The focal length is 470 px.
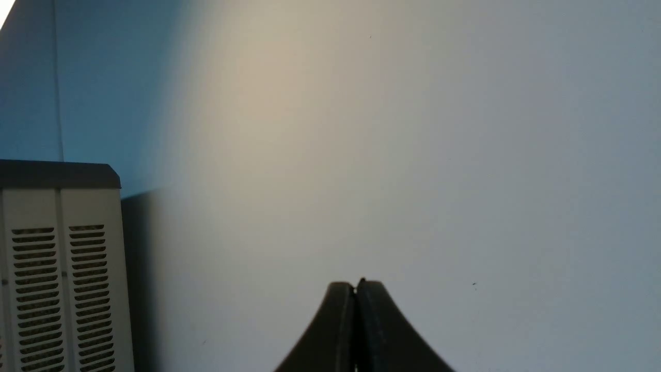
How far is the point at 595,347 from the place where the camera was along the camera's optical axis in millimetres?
591

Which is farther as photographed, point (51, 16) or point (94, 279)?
point (51, 16)

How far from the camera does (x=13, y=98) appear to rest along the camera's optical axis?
160.5 centimetres

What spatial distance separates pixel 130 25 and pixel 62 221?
509 mm

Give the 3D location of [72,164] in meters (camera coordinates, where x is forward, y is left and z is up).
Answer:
(1.097, 0.624, 0.070)

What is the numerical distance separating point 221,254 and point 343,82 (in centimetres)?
46.0

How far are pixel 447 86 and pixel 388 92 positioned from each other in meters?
0.100

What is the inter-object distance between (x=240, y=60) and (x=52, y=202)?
522mm

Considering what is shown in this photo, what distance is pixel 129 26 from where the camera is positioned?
1.175 meters

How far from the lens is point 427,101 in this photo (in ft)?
2.310

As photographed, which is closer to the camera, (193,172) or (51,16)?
(193,172)

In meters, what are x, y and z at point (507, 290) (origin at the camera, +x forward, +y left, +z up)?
(0.649, -0.231, -0.132)

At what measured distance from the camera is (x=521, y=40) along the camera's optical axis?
62.2cm

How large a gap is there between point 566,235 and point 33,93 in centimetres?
161.1

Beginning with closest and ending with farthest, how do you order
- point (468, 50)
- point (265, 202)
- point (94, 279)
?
point (468, 50) < point (265, 202) < point (94, 279)

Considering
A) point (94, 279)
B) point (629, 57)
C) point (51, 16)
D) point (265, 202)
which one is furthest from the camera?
point (51, 16)

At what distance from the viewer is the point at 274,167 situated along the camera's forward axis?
0.894 m

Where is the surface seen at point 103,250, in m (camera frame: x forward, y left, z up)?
(1.111, 0.560, -0.133)

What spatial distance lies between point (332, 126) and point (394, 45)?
17.0 cm

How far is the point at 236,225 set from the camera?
0.968m

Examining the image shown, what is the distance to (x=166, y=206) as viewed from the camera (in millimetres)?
1114

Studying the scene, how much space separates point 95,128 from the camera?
51.12 inches
